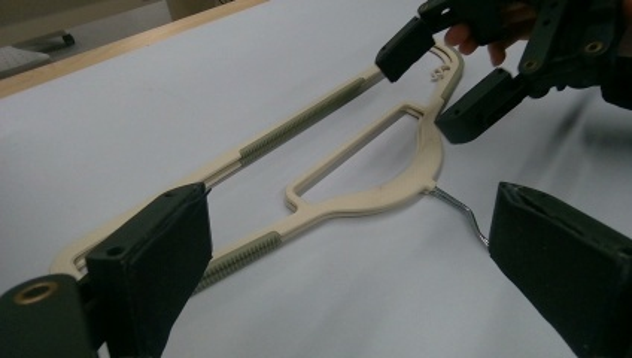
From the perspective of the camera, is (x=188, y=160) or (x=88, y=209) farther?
(x=188, y=160)

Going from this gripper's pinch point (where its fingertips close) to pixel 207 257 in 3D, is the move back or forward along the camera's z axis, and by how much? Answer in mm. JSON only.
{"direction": "back", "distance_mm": 23}

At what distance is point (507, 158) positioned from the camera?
9.98 inches

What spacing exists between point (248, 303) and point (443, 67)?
0.310 m

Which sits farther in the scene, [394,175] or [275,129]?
[275,129]

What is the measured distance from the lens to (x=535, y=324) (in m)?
0.169

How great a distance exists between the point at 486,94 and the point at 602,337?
121mm

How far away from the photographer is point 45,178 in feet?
0.801

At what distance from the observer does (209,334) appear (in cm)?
16.7

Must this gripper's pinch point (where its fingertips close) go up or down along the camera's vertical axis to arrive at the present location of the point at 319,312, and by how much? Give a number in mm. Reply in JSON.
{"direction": "down", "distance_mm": 65}

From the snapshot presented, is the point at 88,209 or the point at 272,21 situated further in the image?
the point at 272,21

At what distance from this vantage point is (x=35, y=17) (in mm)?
1098

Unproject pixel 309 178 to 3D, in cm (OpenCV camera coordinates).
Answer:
(-0.5, -0.1, 24.0)

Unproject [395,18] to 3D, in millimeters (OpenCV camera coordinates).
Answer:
(110, -222, 446)

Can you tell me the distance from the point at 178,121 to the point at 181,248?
0.242m

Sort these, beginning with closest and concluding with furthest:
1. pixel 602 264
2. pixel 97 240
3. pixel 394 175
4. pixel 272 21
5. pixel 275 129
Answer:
pixel 602 264
pixel 97 240
pixel 394 175
pixel 275 129
pixel 272 21

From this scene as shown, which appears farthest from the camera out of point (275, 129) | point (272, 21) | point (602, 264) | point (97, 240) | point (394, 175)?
point (272, 21)

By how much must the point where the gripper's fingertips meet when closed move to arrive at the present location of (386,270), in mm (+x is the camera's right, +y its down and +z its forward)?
(32, 47, 77)

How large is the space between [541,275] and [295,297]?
5.14 inches

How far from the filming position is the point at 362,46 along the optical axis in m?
0.388

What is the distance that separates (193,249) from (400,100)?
27.1 centimetres

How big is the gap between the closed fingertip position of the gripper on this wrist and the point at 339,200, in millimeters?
111

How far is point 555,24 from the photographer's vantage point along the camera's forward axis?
151 millimetres

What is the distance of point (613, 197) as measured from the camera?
22.6 centimetres

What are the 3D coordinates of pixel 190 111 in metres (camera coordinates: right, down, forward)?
(-0.119, -0.064, 0.303)

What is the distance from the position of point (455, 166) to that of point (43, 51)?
2.167 meters

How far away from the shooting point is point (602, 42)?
141 millimetres
